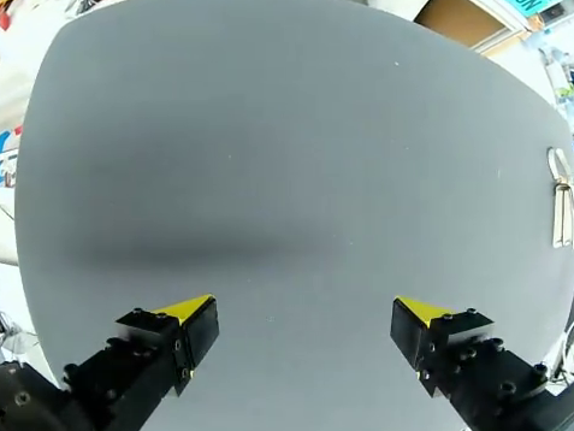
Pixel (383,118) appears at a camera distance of 22.3 cm.
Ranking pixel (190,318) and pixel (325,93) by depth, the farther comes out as pixel (325,93).
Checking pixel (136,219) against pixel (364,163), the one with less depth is pixel (136,219).
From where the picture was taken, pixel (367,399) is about 22.2 cm away.
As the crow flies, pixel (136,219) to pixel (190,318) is 13.2 cm.
